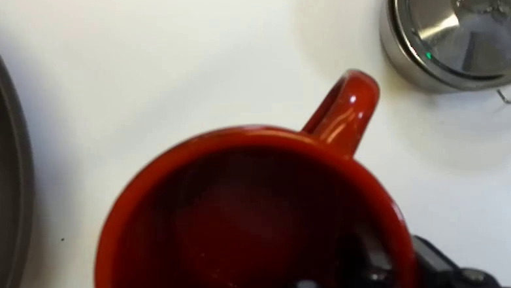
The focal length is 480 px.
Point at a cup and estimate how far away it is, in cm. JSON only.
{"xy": [232, 215], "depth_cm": 19.4}
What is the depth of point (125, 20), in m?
0.302
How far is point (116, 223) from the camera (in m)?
0.138
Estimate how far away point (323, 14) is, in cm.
30.9
